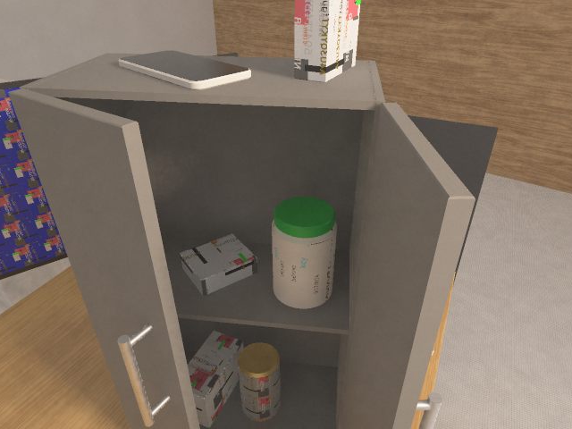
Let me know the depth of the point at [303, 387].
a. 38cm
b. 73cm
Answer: b
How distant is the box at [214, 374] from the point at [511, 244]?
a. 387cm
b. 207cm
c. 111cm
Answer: b
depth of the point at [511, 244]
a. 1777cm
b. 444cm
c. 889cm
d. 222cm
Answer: d
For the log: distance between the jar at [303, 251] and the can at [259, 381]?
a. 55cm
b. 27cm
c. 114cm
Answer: b
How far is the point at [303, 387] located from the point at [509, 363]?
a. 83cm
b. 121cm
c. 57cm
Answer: b
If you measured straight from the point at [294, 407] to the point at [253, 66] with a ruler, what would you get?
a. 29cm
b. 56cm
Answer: b
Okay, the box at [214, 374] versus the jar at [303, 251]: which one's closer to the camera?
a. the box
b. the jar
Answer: b
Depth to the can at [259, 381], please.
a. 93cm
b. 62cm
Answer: b
